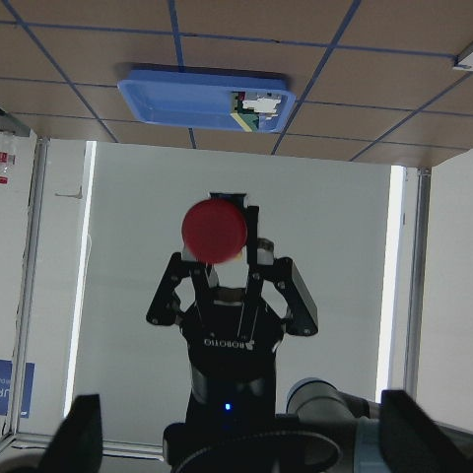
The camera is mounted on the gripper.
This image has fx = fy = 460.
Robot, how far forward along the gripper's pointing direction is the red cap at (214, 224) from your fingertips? 20.2 cm
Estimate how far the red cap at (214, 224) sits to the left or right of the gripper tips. left: 0.5 cm
